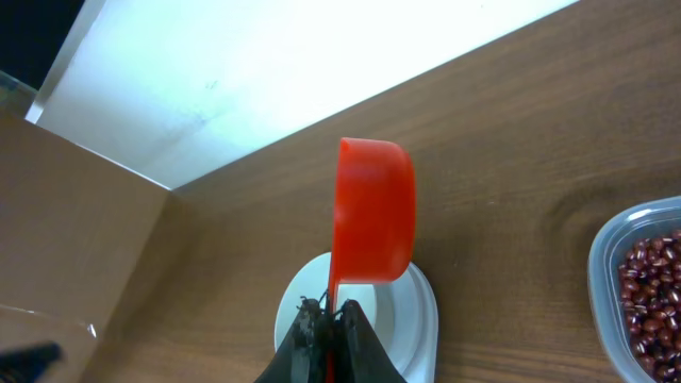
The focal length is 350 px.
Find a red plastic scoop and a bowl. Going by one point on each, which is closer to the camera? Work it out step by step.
Red plastic scoop: at (375, 213), depth ≈ 10.2 cm
Bowl: at (646, 221), depth ≈ 20.3 cm
Comparison: 10.2 < 20.3
Answer: red plastic scoop
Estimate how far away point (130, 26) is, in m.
0.557
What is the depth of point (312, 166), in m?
0.604
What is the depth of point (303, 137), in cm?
67.5
